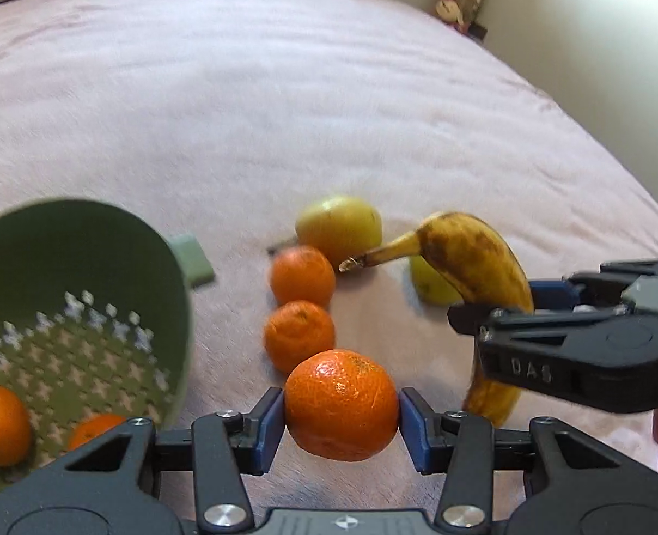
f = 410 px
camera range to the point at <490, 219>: 42.7 cm
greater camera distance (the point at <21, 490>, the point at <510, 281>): the point at <510, 281>
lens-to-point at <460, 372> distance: 28.8 cm
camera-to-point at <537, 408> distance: 27.6 cm
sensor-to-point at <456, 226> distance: 20.4 cm
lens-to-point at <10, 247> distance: 20.6 cm
